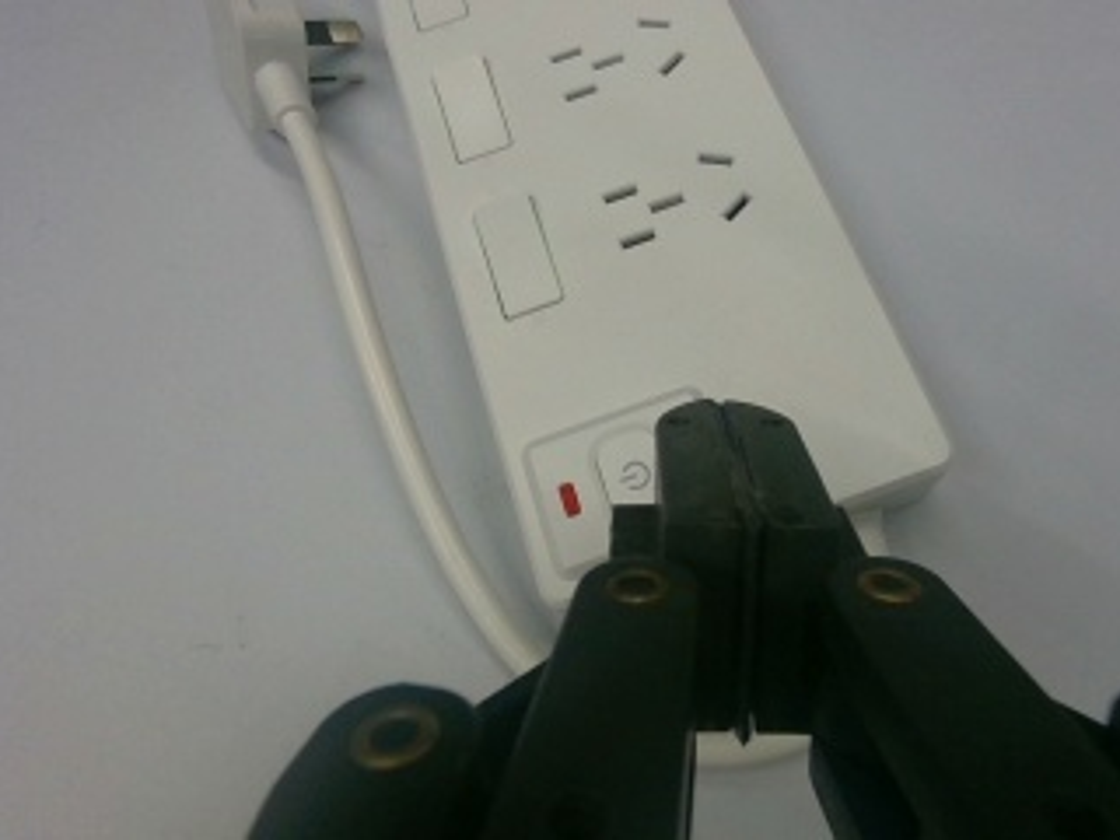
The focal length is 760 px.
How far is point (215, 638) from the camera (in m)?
0.174
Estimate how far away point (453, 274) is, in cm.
17.1
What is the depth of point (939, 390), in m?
0.174
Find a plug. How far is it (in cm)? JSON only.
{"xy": [281, 43], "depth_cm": 19.5}
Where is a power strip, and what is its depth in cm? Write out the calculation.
Location: (663, 285)
Edges: (458, 307), (826, 205)
Size in the image = sqrt((826 - 458)^2 + (307 - 205)^2) = 382 px
Physical size ≈ 8.3 cm
Distance from the camera = focal length * physical size / size in the image = 760 * 8.3 / 382 = 16.5 cm
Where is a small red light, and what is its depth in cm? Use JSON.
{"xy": [568, 488], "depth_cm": 14.9}
